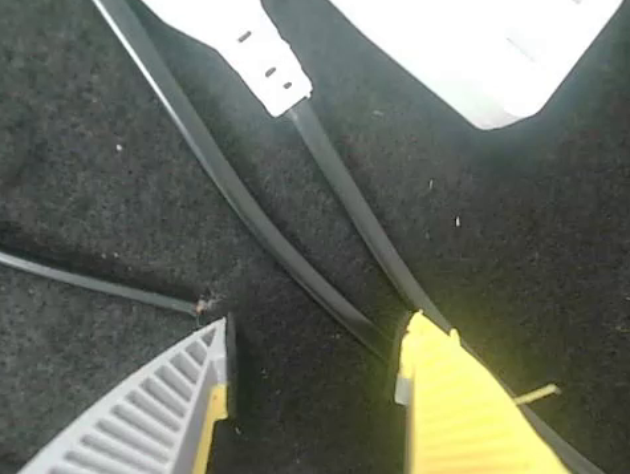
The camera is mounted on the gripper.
Q1. What's the camera's distance to pixel [368, 359]?
[A] 7cm
[B] 12cm
A1. [B]

Q2. From where this photo was taken, how far away is pixel [360, 15]?
[A] 11cm
[B] 6cm
[C] 19cm
A2. [A]

Q3. What's the straight distance from pixel [544, 317] over to pixel [584, 395]?
A3. 2cm.

Q4. How much is the distance from pixel [357, 48] to pixel [368, 359]?
[A] 3cm
[B] 6cm
A4. [B]

Q5. Tell me the distance between the camera and pixel [357, 48].
[A] 11cm
[B] 6cm
A5. [A]

